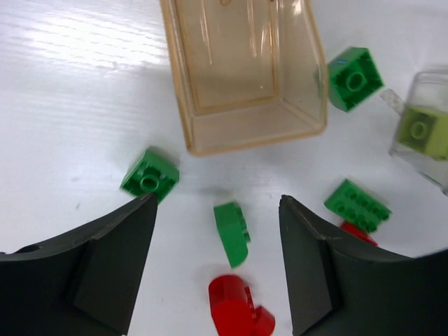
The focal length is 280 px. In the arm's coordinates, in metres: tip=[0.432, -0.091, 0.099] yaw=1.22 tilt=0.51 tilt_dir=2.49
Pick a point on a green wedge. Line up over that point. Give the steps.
Green wedge: at (232, 233)
Going straight down, the gripper lands at: (201, 153)
Offset right in the image: about 0.021 m
Offset up in the image: about -0.060 m
Image right, in the arm's axes = (cos(yaw), sin(yaw)) = (cos(1.22), sin(1.22)) = (0.344, 0.939)
Image up, in the arm's axes = (-sin(yaw), cos(yaw)) = (-0.939, 0.344)
Move = offset right * image right + offset up * image up = 0.021 * (0.344, 0.939) + (-0.060) * (-0.939, 0.344) = (0.064, -0.001) m
Goal = tip + move = (0.432, -0.091) + (0.064, -0.001) = (0.496, -0.092) m
Length of the move = sqrt(0.064^2 + (-0.001)^2) = 0.064 m
Lined up to begin with (within 0.02 m)? 0.064 >= 0.02, so no
